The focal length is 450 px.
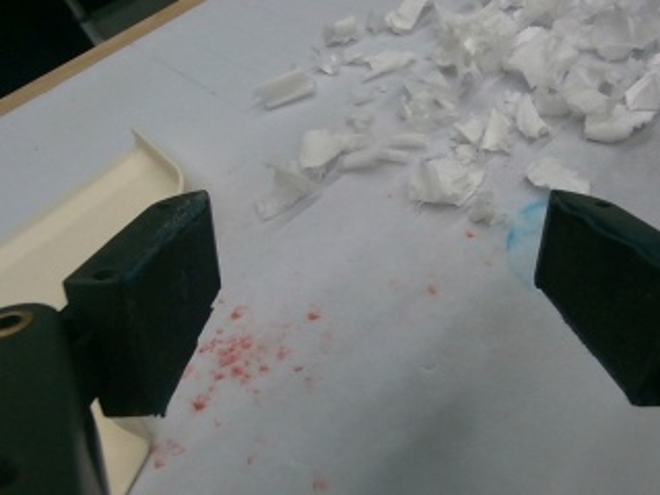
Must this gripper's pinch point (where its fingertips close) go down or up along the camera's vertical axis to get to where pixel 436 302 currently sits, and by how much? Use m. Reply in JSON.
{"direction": "down", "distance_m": 0.024}

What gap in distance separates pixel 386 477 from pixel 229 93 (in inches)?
9.76

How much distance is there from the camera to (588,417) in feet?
0.408

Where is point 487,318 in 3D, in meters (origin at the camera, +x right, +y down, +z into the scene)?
(0.054, 0.024, 0.151)

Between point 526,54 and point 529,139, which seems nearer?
point 529,139

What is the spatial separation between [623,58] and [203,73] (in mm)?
261

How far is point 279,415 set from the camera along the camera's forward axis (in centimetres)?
15.0

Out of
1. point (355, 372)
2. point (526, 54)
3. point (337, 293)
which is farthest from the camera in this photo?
point (526, 54)

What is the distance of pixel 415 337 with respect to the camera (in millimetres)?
154

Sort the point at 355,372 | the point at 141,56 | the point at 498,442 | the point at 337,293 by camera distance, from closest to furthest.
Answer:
1. the point at 498,442
2. the point at 355,372
3. the point at 337,293
4. the point at 141,56

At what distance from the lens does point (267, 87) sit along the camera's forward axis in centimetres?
28.5

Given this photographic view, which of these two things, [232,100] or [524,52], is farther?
[232,100]

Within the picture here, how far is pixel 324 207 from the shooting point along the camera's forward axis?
0.674 feet

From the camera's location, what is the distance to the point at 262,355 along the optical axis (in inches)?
6.55

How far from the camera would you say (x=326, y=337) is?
6.45 inches

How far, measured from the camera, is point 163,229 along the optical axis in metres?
0.089

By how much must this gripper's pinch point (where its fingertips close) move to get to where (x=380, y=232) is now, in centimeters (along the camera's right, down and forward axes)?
(1.1, -0.2, 8.1)

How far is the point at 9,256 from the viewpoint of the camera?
0.800ft

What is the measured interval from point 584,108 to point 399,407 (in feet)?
0.498

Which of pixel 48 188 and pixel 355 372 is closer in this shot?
pixel 355 372

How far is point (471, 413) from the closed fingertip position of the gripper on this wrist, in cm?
6.9

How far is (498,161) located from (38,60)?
5.568ft

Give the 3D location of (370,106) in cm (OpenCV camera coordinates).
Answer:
(2.2, -7.8, 24.5)

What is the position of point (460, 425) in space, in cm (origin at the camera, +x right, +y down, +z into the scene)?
(4.0, 5.4, 13.3)

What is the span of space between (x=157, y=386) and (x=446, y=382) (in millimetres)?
94

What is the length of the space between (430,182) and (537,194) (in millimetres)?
44

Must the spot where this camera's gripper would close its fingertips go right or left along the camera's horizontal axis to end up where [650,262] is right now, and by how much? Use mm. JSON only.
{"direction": "right", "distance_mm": 43}
